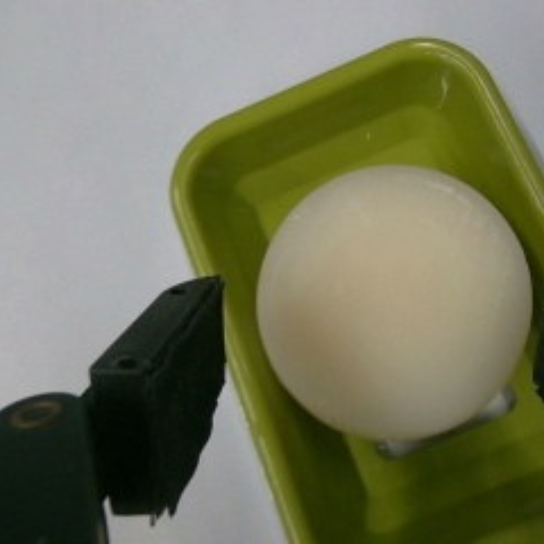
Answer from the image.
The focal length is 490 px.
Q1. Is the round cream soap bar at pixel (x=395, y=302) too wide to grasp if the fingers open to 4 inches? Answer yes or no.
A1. No

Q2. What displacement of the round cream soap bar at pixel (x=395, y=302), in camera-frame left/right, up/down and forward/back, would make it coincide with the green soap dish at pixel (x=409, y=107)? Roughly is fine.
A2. 0 inches to the right; 2 inches up; 1 inch forward

